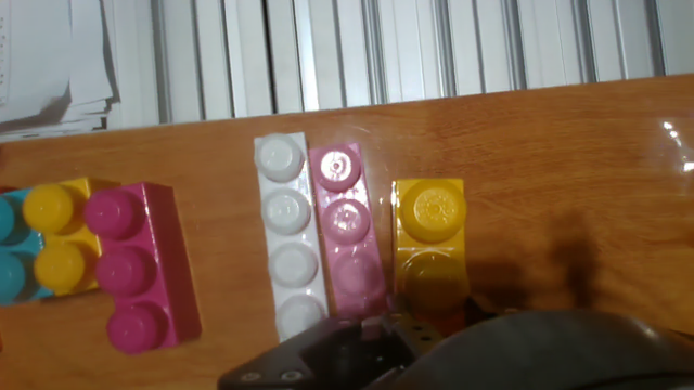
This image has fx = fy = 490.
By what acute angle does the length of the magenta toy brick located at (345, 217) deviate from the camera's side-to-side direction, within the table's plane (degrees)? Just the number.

80

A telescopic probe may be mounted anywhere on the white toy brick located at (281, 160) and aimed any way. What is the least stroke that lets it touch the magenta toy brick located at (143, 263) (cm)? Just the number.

4.9

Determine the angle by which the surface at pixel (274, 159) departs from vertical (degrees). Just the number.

84

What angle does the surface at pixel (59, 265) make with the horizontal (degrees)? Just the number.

6

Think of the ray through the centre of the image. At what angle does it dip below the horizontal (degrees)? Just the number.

86

